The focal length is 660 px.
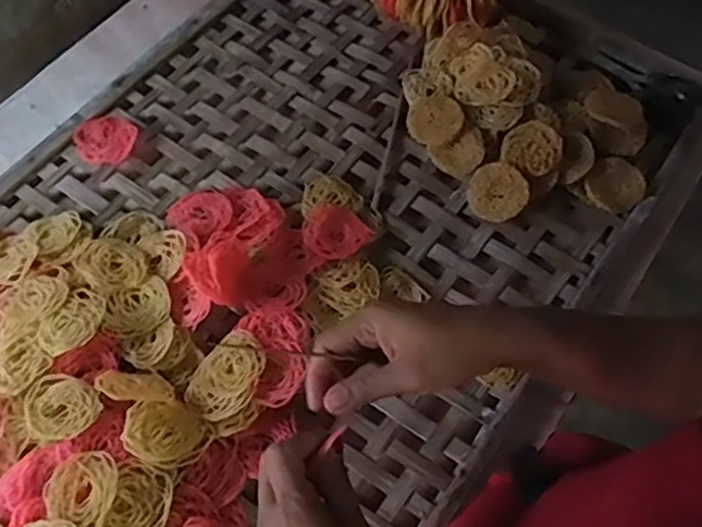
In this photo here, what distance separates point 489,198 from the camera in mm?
756

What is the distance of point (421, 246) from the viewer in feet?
2.457

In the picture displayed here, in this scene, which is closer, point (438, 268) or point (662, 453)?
point (662, 453)

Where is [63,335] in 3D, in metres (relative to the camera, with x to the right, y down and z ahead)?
(-0.283, 0.071, 0.656)

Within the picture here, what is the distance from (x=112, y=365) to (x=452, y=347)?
396mm

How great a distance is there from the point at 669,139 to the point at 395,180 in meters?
0.337

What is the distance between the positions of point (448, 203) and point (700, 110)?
0.330m

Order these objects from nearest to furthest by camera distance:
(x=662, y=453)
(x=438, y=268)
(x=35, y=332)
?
1. (x=662, y=453)
2. (x=35, y=332)
3. (x=438, y=268)

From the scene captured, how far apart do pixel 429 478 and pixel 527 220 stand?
30.9cm

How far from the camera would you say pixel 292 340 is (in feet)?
2.204

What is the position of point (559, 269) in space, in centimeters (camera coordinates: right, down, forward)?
(23.6, 0.7, 73.5)

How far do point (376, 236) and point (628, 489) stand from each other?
1.486 ft

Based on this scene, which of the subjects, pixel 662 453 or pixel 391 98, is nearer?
pixel 662 453

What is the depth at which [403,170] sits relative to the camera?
78.8 centimetres

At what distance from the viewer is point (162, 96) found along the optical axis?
32.53 inches

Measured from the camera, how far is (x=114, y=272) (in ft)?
2.294

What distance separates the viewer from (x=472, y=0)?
0.784 meters

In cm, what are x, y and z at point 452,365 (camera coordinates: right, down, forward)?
(6.4, 6.4, 41.1)

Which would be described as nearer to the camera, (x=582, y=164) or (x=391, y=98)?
(x=582, y=164)

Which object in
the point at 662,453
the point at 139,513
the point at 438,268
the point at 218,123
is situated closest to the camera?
the point at 662,453

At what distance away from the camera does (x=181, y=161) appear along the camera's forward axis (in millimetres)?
791

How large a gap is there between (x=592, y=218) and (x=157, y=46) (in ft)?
1.923

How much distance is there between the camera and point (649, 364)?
1.388ft
